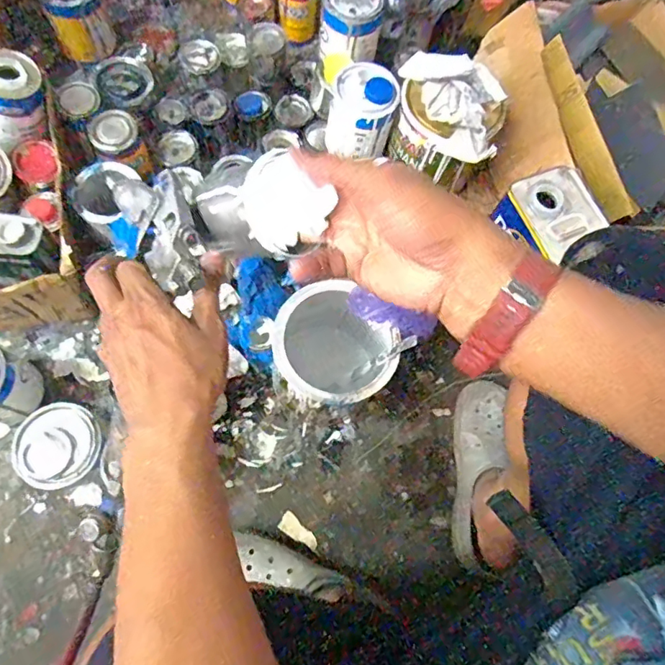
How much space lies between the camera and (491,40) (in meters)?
0.924

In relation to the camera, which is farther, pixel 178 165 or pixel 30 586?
pixel 178 165

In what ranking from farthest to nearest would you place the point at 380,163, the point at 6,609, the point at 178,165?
the point at 178,165 > the point at 6,609 > the point at 380,163

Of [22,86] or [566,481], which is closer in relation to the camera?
[566,481]

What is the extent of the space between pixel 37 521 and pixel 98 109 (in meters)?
0.628

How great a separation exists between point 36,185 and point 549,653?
0.879 metres

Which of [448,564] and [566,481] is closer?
[566,481]

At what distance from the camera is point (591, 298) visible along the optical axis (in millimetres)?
285

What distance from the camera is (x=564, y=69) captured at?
75.0 cm

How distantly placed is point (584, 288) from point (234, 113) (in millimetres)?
760

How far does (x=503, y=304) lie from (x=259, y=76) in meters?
0.805

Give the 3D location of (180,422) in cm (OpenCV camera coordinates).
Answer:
(-9.9, 5.9, 33.6)

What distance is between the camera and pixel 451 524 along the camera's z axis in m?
0.778

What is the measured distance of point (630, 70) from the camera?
39.32 inches

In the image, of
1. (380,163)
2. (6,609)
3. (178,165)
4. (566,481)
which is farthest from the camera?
(178,165)

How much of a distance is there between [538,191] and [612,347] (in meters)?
0.496

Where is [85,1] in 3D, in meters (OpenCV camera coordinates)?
(-0.420, -0.562, 0.868)

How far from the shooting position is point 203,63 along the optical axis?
889 millimetres

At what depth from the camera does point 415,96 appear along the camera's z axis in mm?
773

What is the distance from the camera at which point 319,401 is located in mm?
644

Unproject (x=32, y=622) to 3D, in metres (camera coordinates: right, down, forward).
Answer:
(-0.407, 0.393, 0.702)

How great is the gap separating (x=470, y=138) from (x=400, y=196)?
52.8 centimetres

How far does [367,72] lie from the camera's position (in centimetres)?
79.7
